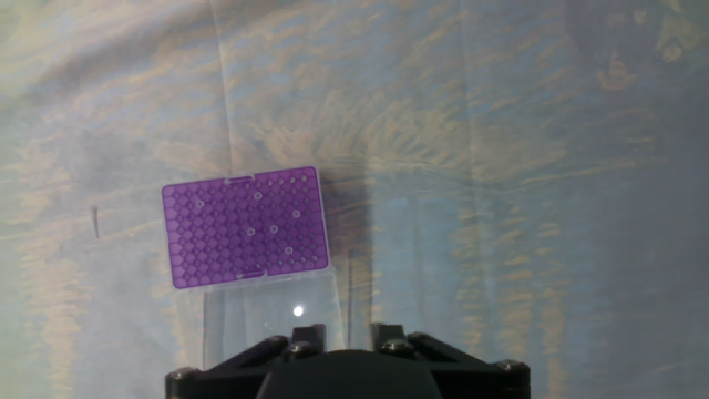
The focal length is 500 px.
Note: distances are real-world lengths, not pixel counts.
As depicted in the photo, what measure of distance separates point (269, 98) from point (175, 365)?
24.0 cm

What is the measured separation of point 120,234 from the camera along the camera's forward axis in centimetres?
42.7

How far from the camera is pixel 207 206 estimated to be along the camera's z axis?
0.383 meters

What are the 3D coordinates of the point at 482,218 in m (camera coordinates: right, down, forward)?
(0.107, 0.021, 0.428)

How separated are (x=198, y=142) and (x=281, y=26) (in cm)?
12.3

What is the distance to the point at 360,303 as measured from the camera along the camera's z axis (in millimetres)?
427

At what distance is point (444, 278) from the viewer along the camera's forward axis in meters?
0.428

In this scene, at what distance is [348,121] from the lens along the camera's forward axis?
0.430 metres

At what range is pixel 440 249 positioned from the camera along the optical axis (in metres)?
0.428

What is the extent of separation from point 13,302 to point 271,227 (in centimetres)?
23.9

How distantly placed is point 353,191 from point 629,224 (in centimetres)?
23.7

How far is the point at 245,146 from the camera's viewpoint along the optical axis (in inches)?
16.89

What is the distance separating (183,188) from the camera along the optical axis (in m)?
0.384

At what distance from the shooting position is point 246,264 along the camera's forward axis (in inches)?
15.09

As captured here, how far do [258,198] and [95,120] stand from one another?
16.7cm

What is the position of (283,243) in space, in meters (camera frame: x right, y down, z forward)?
(-0.057, 0.037, 0.383)

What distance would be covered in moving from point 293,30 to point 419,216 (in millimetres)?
193

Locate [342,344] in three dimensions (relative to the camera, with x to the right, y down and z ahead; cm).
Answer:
(-1.3, 12.7, 42.7)
